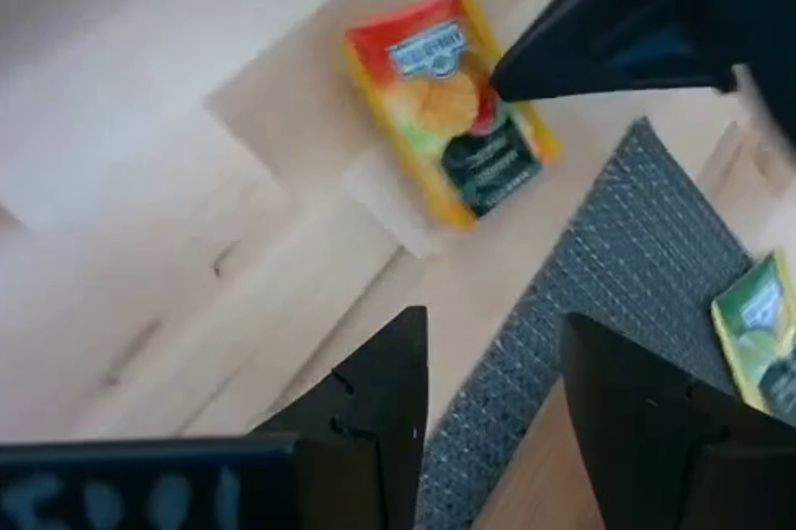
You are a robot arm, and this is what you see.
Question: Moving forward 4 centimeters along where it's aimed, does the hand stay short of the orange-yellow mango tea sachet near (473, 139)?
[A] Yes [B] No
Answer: A

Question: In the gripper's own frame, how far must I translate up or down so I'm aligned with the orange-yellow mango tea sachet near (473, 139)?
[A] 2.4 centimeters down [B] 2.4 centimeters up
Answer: B

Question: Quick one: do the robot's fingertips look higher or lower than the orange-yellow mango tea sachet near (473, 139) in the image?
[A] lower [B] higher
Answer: A

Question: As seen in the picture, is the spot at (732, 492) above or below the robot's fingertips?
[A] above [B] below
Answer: B

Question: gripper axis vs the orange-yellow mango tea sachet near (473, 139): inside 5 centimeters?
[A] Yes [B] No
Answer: A

